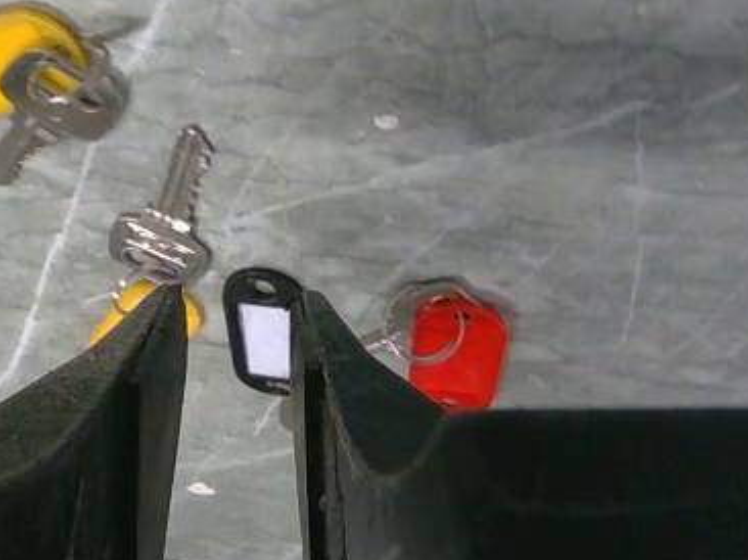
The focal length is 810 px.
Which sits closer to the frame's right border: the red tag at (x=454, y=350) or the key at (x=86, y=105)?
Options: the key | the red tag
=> the red tag
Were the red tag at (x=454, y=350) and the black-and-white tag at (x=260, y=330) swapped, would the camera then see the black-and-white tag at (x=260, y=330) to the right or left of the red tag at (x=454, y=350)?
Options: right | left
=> right
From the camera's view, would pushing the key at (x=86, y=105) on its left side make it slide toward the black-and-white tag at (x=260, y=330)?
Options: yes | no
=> yes
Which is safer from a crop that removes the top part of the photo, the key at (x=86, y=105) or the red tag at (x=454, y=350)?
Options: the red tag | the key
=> the red tag
